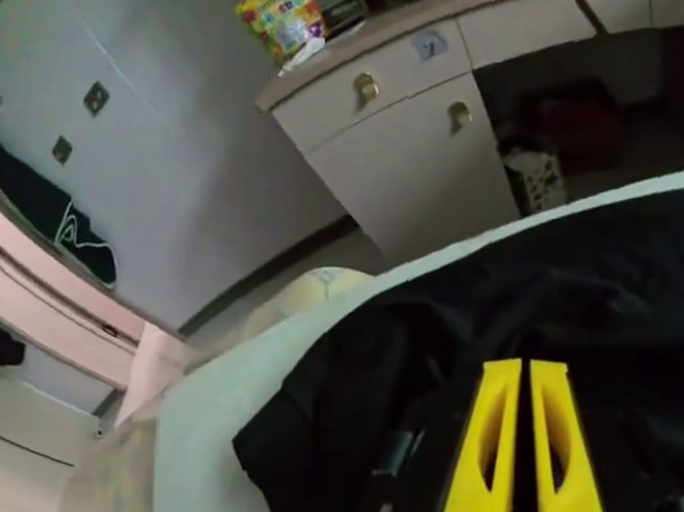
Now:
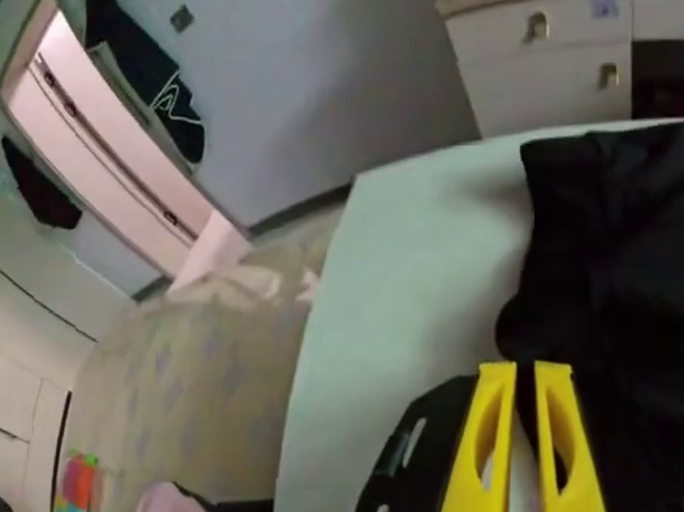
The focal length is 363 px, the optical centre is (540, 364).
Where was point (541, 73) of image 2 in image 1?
[387, 134]
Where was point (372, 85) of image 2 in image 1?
[251, 170]
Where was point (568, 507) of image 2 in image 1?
moved
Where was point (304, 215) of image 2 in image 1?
[229, 305]
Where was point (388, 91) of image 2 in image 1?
[267, 173]
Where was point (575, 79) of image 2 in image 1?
[425, 130]
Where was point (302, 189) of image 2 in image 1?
[217, 283]
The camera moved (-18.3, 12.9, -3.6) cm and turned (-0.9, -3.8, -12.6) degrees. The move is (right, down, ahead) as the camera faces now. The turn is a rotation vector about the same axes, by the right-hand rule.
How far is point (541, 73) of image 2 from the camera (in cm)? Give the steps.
Same point in image 1: (387, 134)
Lens distortion: too large to triangulate
Depth ≈ 73.7 cm
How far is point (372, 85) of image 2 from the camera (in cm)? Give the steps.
Same point in image 1: (251, 170)
Lens distortion: too large to triangulate
Depth ≈ 107.8 cm
